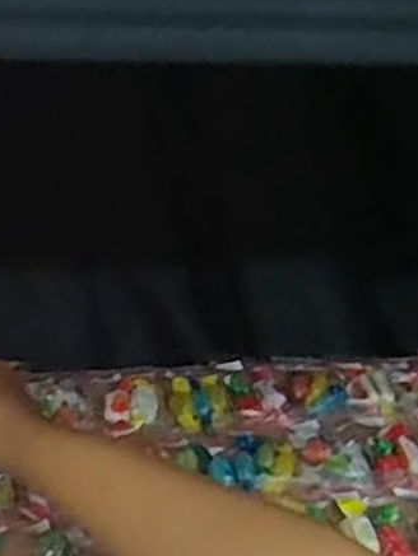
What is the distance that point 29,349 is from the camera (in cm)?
82.3

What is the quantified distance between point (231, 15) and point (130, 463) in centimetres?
21.1

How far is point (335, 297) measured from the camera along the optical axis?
0.81 meters

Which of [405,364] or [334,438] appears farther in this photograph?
[405,364]

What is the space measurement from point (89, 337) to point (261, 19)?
622 mm

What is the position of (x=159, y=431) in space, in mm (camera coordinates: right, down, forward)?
(-33, 104, 587)

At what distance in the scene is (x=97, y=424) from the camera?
58.8 cm

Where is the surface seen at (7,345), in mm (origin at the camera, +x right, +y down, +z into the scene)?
(-191, 64, 818)

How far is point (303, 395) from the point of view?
0.62m

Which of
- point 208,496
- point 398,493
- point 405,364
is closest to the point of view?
point 208,496

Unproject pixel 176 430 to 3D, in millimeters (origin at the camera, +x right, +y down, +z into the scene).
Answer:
(-22, 103, 587)

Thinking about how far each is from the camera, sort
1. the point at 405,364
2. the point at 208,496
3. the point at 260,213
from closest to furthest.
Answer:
the point at 208,496 → the point at 405,364 → the point at 260,213

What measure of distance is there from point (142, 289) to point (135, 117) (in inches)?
6.46

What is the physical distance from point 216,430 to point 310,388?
0.268ft

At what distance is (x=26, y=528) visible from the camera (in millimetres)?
488

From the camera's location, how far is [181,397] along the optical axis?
0.61m

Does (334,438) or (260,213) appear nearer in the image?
(334,438)

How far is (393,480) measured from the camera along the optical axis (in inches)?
21.42

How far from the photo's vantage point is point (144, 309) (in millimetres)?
835

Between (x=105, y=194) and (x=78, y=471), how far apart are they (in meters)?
0.45

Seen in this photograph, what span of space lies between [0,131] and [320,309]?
335 millimetres

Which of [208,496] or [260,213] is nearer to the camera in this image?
[208,496]

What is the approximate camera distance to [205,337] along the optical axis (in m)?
0.84
